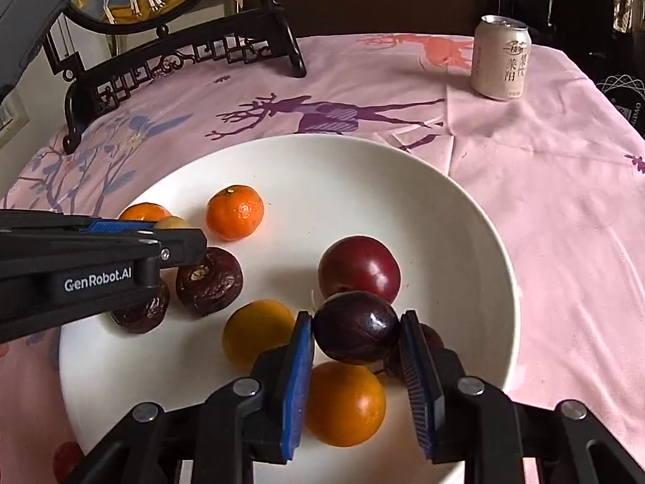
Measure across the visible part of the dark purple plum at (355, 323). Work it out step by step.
Real size ≈ 2.6 cm
Edge pixels: (355, 290), (355, 363)
Size in pixels = 363 − 290 = 73 px
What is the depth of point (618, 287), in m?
0.172
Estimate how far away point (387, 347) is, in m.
0.117
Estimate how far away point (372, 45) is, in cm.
48.9
